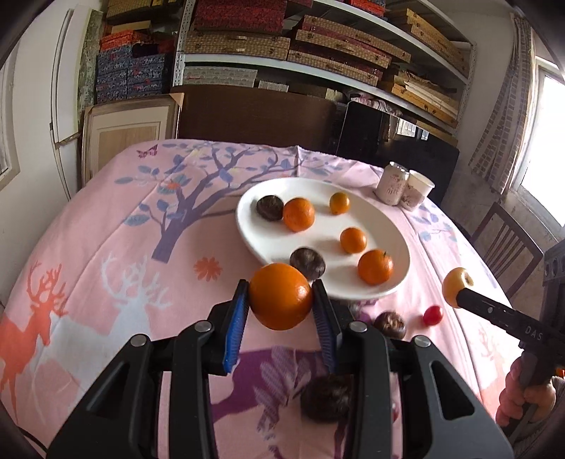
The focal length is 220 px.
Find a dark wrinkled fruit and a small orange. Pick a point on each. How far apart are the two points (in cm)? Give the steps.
Dark wrinkled fruit: at (307, 260), depth: about 23.2 cm
Small orange: at (352, 238), depth: about 27.6 cm
Gap in the image plane: about 7.0 cm
Depth gap = 27.6 - 23.2 = 4.4 cm
Straight-line distance = sqrt(gap in the image plane^2 + depth gap^2) = sqrt(7.0^2 + 4.4^2) = 8.3 cm
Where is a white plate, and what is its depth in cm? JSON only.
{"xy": [271, 241], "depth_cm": 28.2}
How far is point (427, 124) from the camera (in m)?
1.040
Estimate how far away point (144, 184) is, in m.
0.336
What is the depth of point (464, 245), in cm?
37.5
